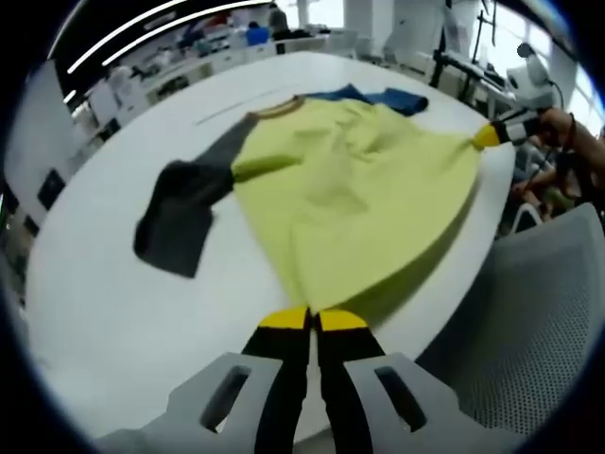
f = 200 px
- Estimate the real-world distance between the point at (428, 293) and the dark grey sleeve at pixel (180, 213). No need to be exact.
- I'd say 0.29 m.
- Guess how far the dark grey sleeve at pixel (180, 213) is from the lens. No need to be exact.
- I'd say 0.22 m.
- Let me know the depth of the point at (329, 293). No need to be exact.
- Somewhere near 0.13 m.
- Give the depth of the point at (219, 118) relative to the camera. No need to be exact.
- The point at (219, 118) sits about 0.38 m away.
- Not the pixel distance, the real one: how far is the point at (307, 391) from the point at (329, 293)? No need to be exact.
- It comes to 0.09 m.
